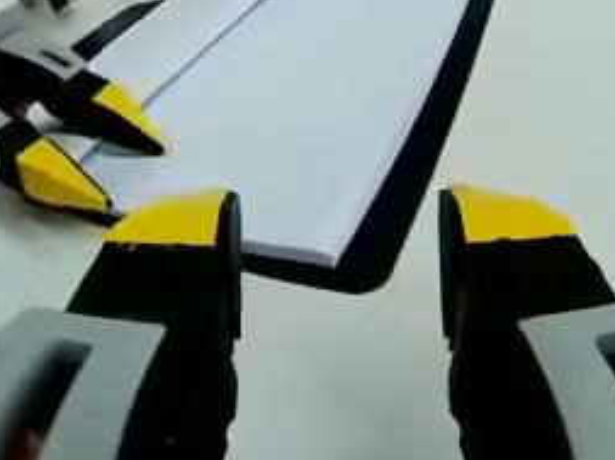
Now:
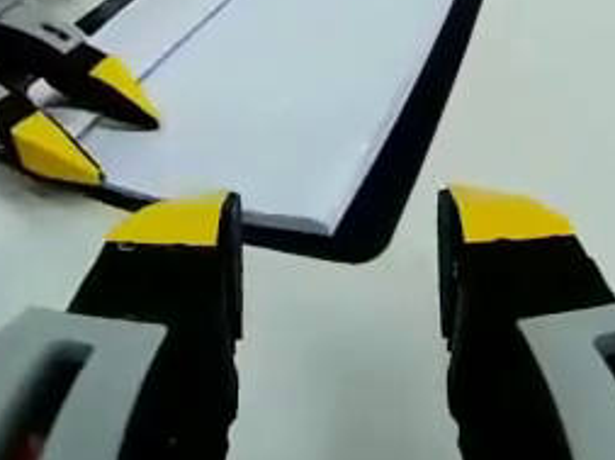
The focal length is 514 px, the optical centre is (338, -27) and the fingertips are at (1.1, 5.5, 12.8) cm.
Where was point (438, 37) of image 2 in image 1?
[441, 69]
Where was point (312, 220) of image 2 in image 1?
[315, 251]
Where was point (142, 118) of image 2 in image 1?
[146, 143]
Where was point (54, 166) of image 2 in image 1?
[58, 192]
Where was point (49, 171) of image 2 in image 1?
[53, 198]
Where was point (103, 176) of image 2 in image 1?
[109, 202]
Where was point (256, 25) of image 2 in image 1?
[258, 53]
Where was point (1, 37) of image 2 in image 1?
[0, 63]
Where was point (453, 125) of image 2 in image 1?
[455, 153]
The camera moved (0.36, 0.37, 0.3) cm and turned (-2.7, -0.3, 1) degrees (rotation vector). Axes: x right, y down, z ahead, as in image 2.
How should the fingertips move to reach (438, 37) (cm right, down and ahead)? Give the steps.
Same point in image 1: (441, 69)
Lens distortion: small
With the camera's turn undone = (441, 69) rotated by (2.7, 0.3, -1) degrees = (444, 42)
Shift in x = 444 - 438 = 6 px, too small to triangulate
Estimated depth ≈ 23.8 cm
Right of the camera = (x - centre x) · depth / focal length = (438 - 338) · 23.8 / 514 = 4.6 cm
Down from the camera = (y - centre y) · depth / focal length = (37 - (-27)) · 23.8 / 514 = 3.0 cm
Offset = (right, down, depth) - fingertips = (4.6, 3.0, 23.8) - (1.1, 5.5, 12.8) = (3.5, -2.5, 11.0) cm
Between the fingers? no
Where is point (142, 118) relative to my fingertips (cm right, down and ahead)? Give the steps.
Same point in image 1: (146, 143)
Lens distortion: too large to triangulate
Estimated depth ≈ 24.9 cm
Right of the camera ≈ -10.3 cm
Down from the camera ≈ 7.6 cm
Offset = (right, down, depth) - fingertips = (-10.3, 7.6, 24.9) - (1.1, 5.5, 12.8) = (-11.4, 2.1, 12.1) cm
Between the fingers? no
